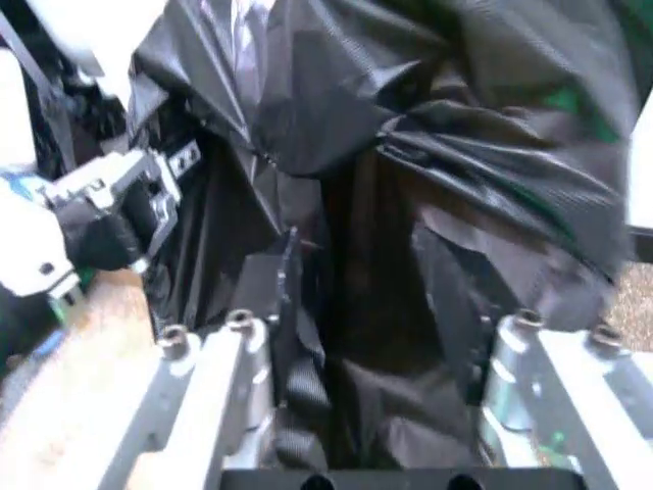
the surface at (79, 333) / the surface at (90, 201) distance:
66.3 centimetres
the surface at (106, 135) / the surface at (132, 290) distance:
37.6 centimetres
the surface at (80, 202) / the surface at (121, 251) distance:
2.7 centimetres
measured depth of the surface at (90, 201):
16.8 centimetres
the surface at (144, 130) camera depth:
20.3 centimetres
the surface at (106, 135) depth (from camera):
88.3 centimetres
the surface at (79, 333) depth estimate:
68.2 centimetres
